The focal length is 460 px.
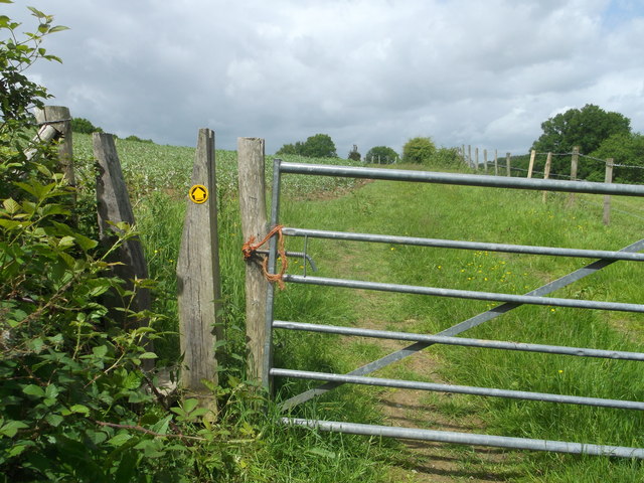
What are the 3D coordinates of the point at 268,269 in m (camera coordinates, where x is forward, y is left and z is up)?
(2.47, 0.29, -0.15)

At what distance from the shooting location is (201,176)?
245 cm

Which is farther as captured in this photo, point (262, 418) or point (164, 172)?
point (164, 172)

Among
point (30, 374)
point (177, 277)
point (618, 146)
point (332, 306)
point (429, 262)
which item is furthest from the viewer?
point (618, 146)

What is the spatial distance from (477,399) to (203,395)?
6.36 ft

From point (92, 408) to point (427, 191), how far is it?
13.0m

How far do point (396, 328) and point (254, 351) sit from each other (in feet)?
7.85

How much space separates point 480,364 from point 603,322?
5.60 feet

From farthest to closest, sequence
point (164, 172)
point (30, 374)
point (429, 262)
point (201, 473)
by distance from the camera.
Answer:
point (164, 172) > point (429, 262) > point (201, 473) > point (30, 374)

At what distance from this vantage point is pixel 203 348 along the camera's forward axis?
2.63 meters

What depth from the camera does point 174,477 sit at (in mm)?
1819

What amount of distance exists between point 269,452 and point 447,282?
370 centimetres

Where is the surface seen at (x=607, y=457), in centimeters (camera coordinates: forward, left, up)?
(246, -152, -115)

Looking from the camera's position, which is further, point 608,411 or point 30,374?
point 608,411

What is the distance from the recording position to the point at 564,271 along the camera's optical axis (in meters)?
6.39

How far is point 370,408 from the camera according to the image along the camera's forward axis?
3.09 m

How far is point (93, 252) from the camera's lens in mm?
2523

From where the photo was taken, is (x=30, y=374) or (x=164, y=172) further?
(x=164, y=172)

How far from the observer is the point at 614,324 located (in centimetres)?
484

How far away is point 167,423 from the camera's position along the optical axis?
1.73 m

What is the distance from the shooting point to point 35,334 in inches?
56.6

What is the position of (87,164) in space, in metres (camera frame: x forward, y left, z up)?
(2.53, 1.28, 0.42)

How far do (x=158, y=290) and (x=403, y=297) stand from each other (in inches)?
130
